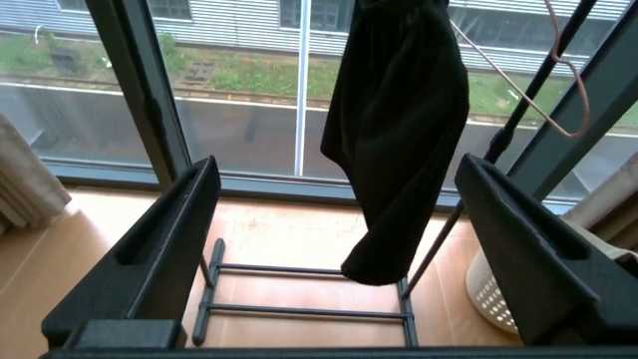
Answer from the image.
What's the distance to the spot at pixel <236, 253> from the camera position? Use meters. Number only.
1.37
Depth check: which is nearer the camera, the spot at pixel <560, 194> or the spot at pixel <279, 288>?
spot at pixel <279, 288>
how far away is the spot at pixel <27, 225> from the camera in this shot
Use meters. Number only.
1.44
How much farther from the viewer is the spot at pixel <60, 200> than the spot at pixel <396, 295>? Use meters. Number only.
0.21
